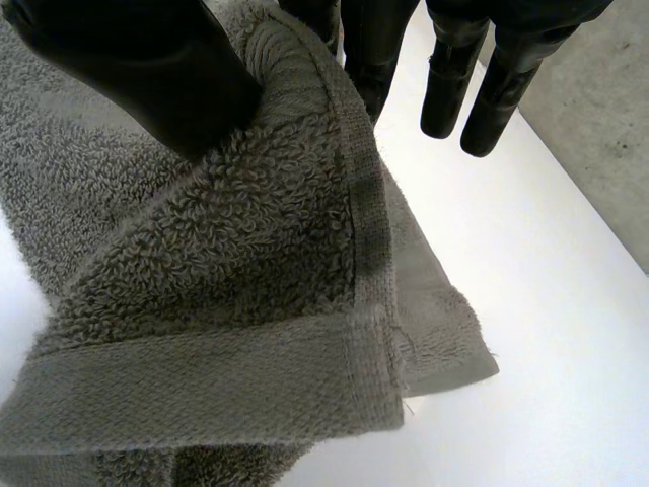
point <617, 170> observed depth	569 mm
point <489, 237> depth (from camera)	420 mm
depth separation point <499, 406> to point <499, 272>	90 mm
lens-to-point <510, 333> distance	360 mm
